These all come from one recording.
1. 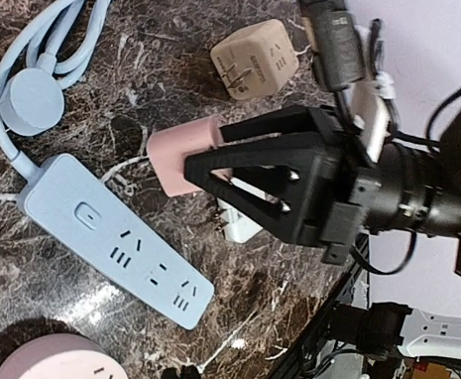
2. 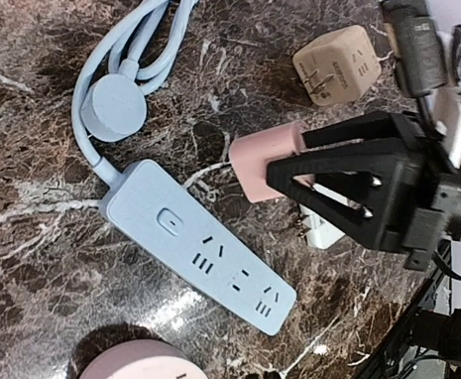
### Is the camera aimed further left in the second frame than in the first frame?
yes

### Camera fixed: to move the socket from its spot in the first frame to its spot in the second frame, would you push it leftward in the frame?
no

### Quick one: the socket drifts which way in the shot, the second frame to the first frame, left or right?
left

